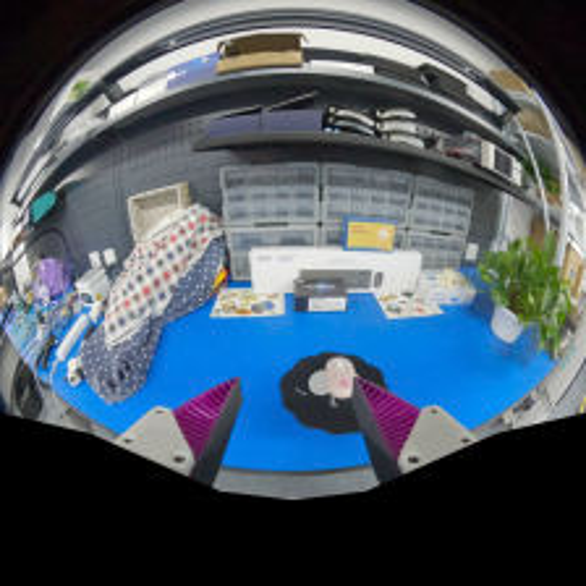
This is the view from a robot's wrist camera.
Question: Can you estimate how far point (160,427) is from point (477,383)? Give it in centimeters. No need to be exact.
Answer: 60 cm

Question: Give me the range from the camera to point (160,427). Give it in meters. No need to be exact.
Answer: About 0.08 m.

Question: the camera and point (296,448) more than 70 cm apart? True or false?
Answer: False

